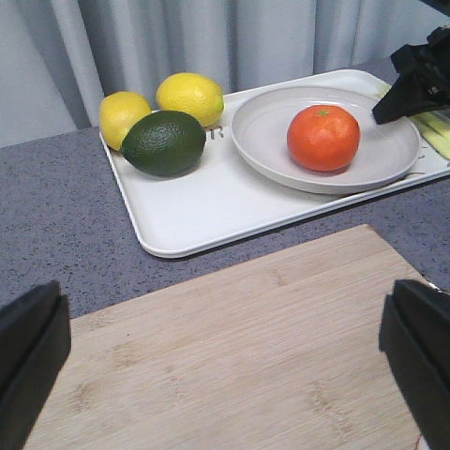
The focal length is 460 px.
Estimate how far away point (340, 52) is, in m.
0.694
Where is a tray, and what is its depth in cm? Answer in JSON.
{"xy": [208, 208], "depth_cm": 43.7}
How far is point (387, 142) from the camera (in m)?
0.513
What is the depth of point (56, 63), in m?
0.545
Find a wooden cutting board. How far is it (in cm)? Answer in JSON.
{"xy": [254, 353], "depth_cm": 29.8}
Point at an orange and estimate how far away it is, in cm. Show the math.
Position in the image: (322, 135)
Edges: (287, 130), (358, 144)
Size in pixels = √((358 - 287)² + (144 - 130)²) = 72 px
Physical size ≈ 6.9 cm
Distance = focal length × physical size / size in pixels = 460 × 6.9 / 72 = 44.1 cm
